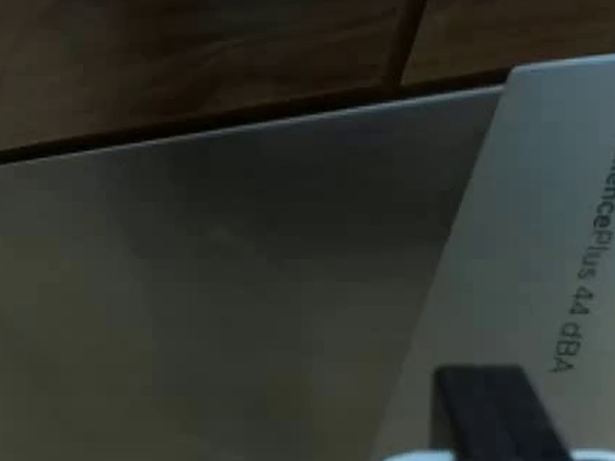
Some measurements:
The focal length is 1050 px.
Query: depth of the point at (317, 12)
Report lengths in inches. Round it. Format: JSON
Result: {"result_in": 15}
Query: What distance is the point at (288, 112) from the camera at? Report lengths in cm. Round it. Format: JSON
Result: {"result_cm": 37}
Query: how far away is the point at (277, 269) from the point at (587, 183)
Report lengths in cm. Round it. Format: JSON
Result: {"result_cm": 11}
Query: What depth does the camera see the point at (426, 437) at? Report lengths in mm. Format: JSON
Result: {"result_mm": 242}
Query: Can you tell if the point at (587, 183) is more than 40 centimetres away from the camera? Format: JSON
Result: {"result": false}
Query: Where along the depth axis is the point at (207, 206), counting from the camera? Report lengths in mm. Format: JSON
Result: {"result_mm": 366}
